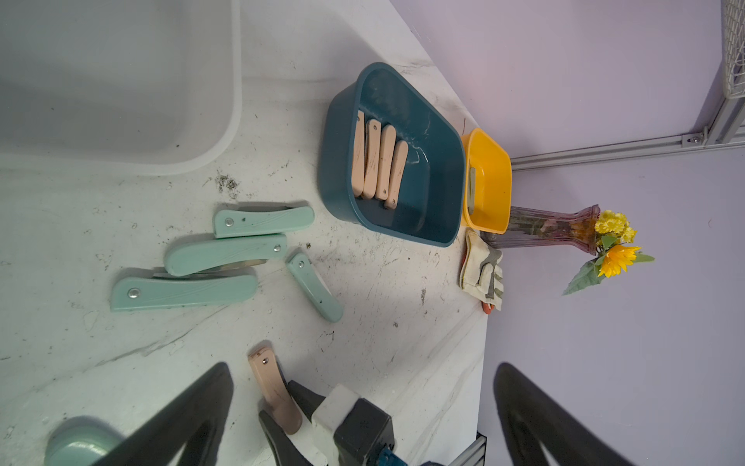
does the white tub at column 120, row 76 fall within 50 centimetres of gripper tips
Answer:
Yes.
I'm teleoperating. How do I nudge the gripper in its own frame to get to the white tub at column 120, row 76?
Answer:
Left by 16.6 centimetres, then up by 9.5 centimetres, then forward by 13.8 centimetres.
